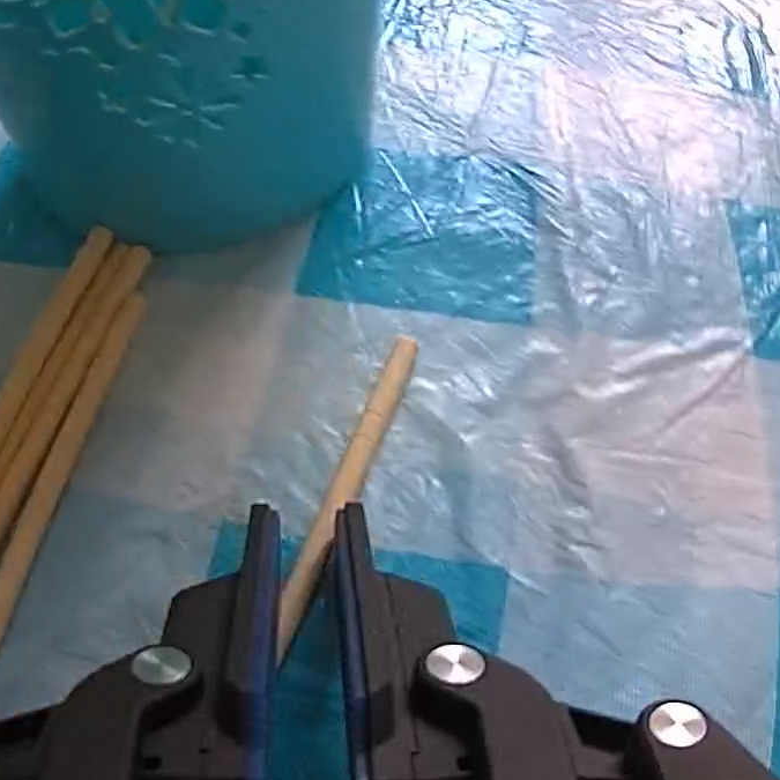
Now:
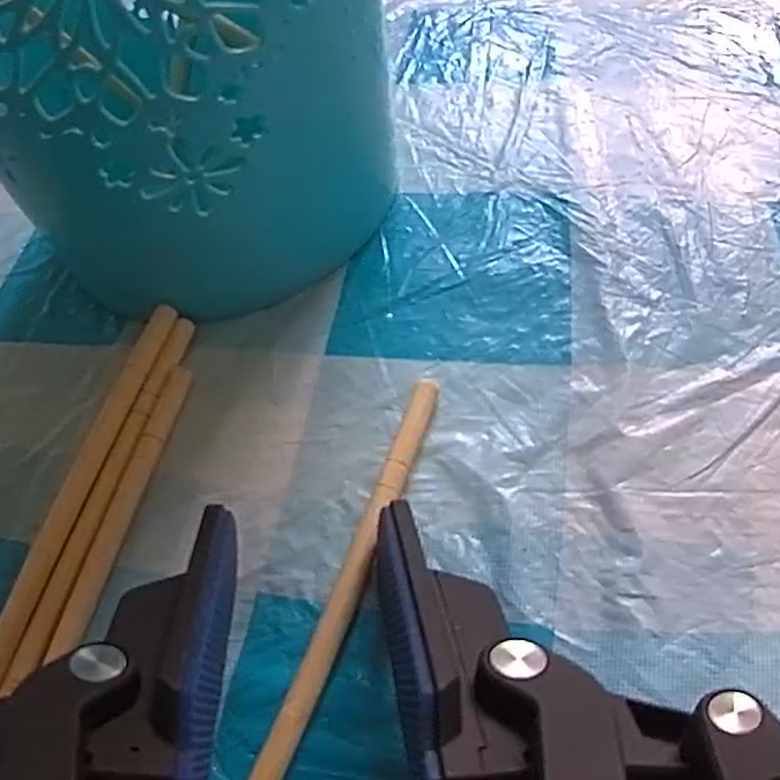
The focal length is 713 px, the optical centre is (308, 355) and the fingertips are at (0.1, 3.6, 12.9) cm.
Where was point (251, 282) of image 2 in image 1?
[222, 219]
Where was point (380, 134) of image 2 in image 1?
[365, 89]
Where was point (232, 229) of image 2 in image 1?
[217, 164]
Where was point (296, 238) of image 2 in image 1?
[275, 180]
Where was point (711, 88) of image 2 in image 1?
[678, 85]
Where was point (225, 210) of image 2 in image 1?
[215, 145]
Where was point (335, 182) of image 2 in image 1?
[321, 129]
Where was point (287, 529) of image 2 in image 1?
[253, 460]
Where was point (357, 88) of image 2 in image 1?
[354, 42]
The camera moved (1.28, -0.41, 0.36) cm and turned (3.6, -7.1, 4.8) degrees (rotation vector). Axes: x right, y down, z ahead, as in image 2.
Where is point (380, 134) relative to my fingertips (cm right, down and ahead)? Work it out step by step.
In image 1: (365, 89)
Lens distortion: small
With the camera's turn undone = (365, 89) rotated by (-3.6, 7.1, -4.8) degrees = (432, 128)
Disparity in x = 432 − 380 = 52 px
Pixels from centre = 432 − 308 = 124 px
Depth = (focal length × move right − pixels from centre × move ahead) ÷ disparity = (713 × 1.28 − 124 × 0.36) ÷ 52 = (912.64 − 44.64) ÷ 52 = 868 ÷ 52 = 16.7 cm
Right of the camera ≈ 1.8 cm
Down from the camera ≈ -5.4 cm
Offset = (right, down, depth) − fingertips = (1.8, -5.4, 16.7) − (0.1, 3.6, 12.9) = (1.7, -9.0, 3.8) cm
Between the fingers? no
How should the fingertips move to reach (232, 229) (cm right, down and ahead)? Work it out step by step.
In image 1: (217, 164)
Lens distortion: small
With the camera's turn undone = (217, 164) rotated by (-3.6, 7.1, -4.8) degrees = (293, 217)
Disparity in x = 293 − 232 = 61 px
Pixels from centre = 293 − 308 = -15 px
Depth = (focal length × move right − pixels from centre × move ahead) ÷ disparity = (713 × 1.28 − (-15) × 0.36) ÷ 61 = (912.64 − (-5.4)) ÷ 61 = 918.04 ÷ 61 = 15.0 cm
Right of the camera = (x − centre x) × depth ÷ focal length = (232 − 308) × 15.0 ÷ 713 = -1.6 cm
Down from the camera = (y − centre y) × depth ÷ focal length = (229 − 355) × 15.0 ÷ 713 = -2.7 cm
Offset = (right, down, depth) − fingertips = (-1.6, -2.7, 15.0) − (0.1, 3.6, 12.9) = (-1.7, -6.3, 2.1) cm
Between the fingers? no
